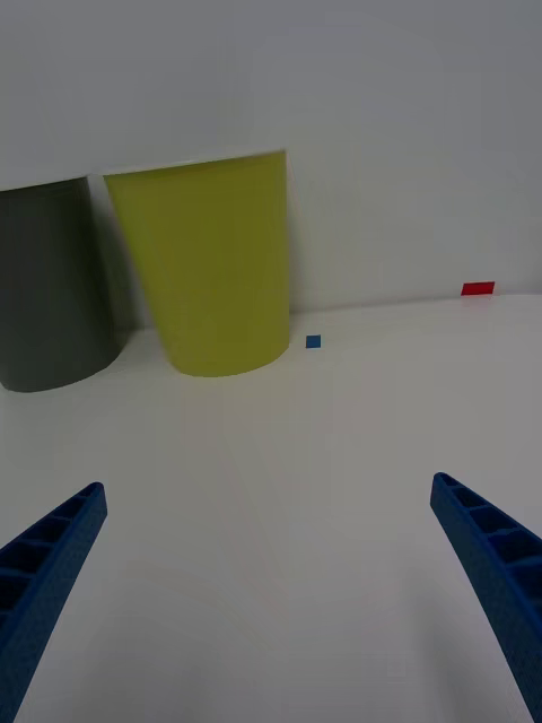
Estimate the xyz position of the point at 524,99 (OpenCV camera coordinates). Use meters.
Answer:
(0.306, -0.315, 0.525)

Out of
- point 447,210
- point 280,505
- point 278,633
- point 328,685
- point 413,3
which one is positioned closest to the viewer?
point 328,685

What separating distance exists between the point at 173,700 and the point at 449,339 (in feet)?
1.482

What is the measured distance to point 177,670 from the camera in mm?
225

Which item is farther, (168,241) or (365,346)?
(365,346)

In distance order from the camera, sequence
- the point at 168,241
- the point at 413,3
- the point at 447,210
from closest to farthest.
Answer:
the point at 168,241 → the point at 413,3 → the point at 447,210

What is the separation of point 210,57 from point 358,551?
0.548m

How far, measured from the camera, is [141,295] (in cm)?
66.1

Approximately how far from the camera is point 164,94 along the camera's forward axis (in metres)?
0.534

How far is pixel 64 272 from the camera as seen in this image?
493 mm

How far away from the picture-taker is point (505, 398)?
40.5cm

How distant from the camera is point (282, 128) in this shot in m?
0.549

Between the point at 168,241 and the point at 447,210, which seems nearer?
the point at 168,241

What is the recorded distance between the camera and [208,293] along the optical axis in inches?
18.22

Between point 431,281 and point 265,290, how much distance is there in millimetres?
286

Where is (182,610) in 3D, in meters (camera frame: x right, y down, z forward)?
(-0.050, 0.144, 0.255)

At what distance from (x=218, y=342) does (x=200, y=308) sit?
0.045 meters

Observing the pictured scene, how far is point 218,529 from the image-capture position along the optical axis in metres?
0.306

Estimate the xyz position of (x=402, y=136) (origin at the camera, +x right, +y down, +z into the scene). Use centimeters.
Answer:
(16.6, -28.3, 54.9)

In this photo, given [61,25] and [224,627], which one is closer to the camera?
[224,627]

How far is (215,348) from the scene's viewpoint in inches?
19.62

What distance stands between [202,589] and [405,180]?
532 mm

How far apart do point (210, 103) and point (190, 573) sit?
1.707 ft
